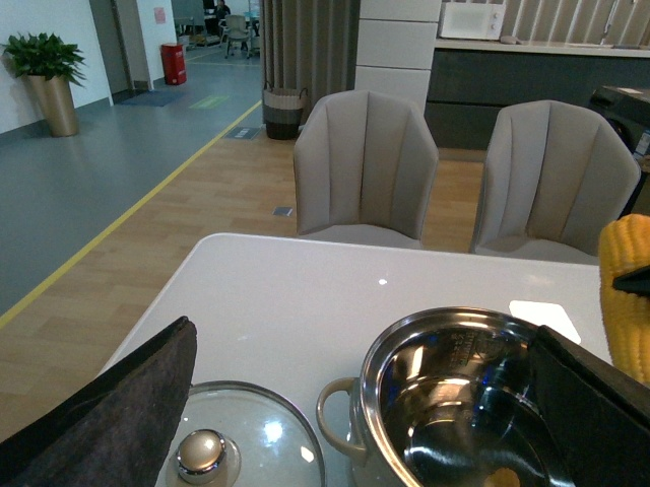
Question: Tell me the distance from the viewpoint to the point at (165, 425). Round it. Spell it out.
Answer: Nine centimetres

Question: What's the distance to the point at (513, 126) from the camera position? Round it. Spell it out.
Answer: One hundred thirty-one centimetres

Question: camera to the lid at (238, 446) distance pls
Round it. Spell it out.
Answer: Forty-four centimetres

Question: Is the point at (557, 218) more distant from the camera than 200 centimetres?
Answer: No

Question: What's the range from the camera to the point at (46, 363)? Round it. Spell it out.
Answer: One hundred fifty-six centimetres

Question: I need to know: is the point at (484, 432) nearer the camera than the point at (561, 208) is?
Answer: Yes

